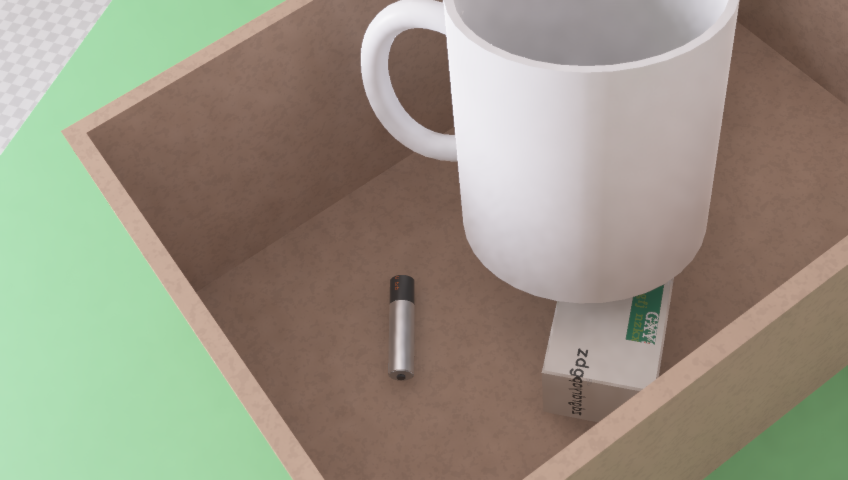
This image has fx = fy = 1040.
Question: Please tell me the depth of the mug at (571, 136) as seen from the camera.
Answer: 31.3 cm

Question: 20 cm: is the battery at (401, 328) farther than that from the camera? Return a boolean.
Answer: true

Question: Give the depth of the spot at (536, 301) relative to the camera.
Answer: 43.4 cm

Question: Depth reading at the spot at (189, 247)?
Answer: 43.2 cm

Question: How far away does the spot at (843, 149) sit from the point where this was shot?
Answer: 45.7 cm

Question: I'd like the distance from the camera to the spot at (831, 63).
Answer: 46.1 cm

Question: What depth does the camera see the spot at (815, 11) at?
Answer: 45.1 cm

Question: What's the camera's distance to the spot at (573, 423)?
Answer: 40.4 cm

